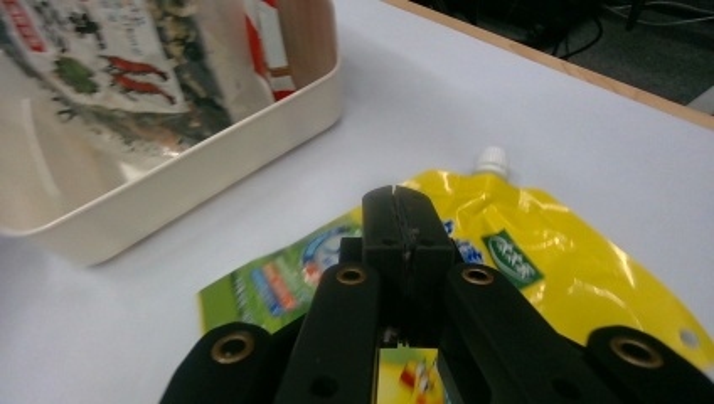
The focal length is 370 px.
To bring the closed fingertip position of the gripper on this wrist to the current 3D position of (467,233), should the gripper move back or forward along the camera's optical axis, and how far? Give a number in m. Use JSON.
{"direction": "forward", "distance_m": 0.085}

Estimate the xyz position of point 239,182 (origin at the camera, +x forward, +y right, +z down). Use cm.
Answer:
(26.5, -8.4, -1.4)

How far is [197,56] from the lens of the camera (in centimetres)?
20.2

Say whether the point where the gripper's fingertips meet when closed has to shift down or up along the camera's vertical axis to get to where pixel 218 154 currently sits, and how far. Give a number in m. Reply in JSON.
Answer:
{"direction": "up", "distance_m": 0.036}

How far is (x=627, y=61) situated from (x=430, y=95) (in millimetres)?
1400

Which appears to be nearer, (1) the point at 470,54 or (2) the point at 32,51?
(2) the point at 32,51

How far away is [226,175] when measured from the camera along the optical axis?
247 mm

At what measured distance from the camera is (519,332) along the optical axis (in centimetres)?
5.7

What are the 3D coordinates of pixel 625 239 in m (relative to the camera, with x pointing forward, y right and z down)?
(0.199, 0.147, 0.021)

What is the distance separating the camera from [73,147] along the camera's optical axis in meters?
0.269

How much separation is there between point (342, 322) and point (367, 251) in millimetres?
20

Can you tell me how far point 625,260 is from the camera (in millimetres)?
177

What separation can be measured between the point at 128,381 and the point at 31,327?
81mm

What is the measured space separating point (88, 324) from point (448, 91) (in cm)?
29.7

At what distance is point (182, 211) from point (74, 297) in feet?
0.261

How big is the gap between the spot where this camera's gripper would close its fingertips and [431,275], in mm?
37

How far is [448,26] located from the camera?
0.376m

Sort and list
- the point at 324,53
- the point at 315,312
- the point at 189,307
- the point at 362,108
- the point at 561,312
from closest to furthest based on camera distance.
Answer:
the point at 315,312
the point at 561,312
the point at 189,307
the point at 324,53
the point at 362,108

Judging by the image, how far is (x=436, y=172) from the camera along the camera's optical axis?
0.228 metres

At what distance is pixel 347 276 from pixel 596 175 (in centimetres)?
21.9

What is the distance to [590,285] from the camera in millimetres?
174

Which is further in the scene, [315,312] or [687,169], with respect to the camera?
[687,169]

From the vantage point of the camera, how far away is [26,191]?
0.230m

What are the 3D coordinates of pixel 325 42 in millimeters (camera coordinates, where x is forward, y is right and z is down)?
(260, -22, -113)

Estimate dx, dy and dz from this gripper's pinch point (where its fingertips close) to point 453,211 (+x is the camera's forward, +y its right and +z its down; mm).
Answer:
(96, 46, -1)

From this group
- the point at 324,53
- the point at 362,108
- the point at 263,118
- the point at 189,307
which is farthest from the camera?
the point at 362,108
